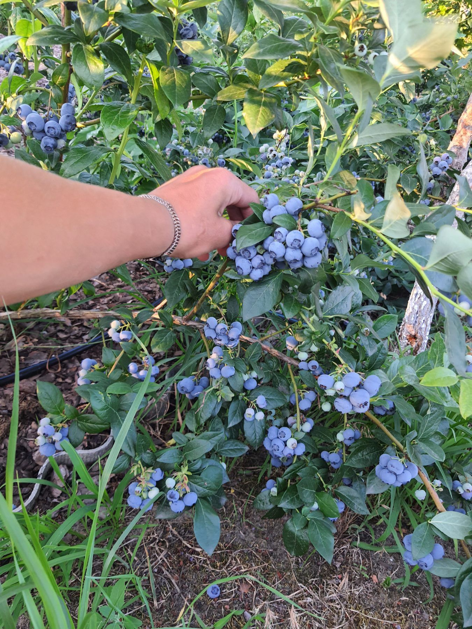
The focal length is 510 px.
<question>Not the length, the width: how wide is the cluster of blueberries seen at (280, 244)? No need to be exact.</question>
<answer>9 centimetres</answer>
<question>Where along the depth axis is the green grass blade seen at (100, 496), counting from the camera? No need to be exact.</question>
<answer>50 centimetres</answer>
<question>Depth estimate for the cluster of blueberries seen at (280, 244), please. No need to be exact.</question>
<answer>48 centimetres</answer>
